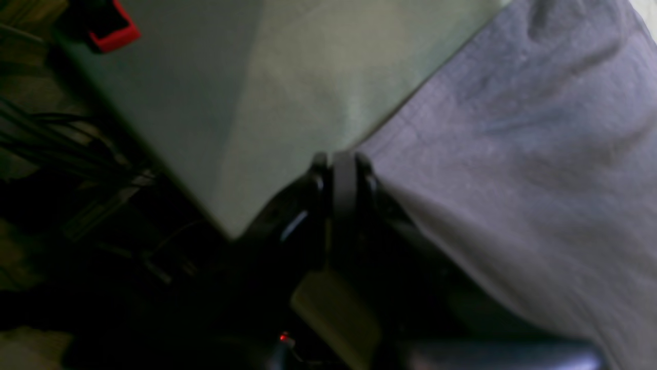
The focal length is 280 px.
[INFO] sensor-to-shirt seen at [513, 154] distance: 22.1 centimetres
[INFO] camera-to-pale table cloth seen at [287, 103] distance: 20.4 centimetres
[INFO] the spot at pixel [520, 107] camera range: 23.4 centimetres
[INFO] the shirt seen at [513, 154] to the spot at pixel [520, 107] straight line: 4.6 centimetres
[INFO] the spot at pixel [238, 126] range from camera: 19.4 centimetres
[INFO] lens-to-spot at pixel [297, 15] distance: 22.4 centimetres
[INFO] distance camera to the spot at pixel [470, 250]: 19.3 centimetres
